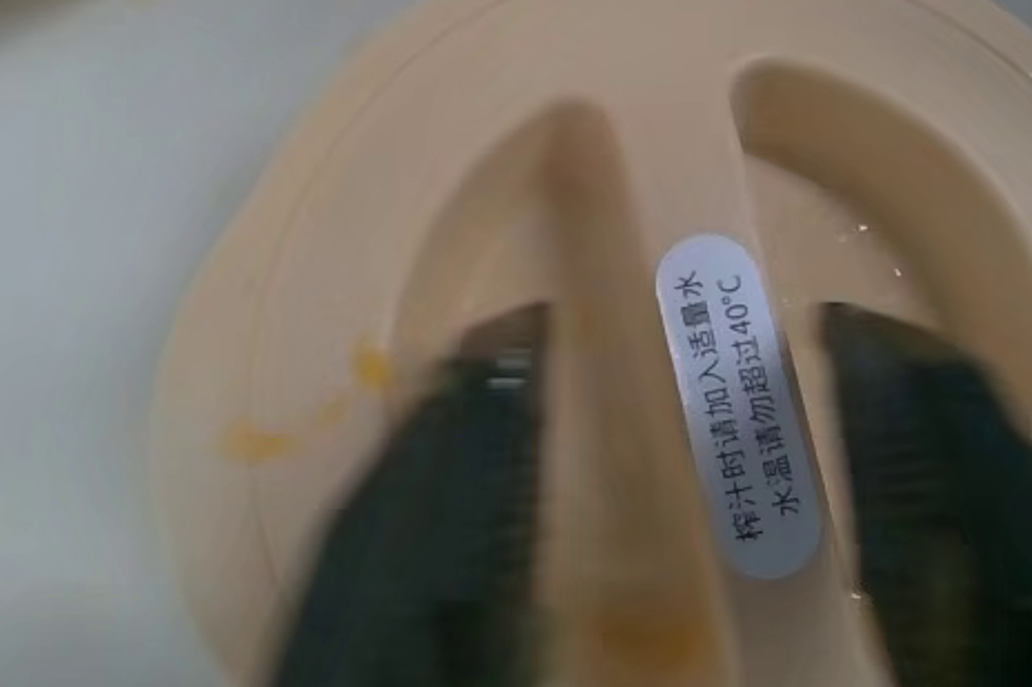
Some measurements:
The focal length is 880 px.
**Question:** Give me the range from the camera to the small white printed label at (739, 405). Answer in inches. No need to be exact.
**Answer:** 4 in

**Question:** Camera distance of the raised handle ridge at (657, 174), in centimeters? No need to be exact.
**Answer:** 11 cm

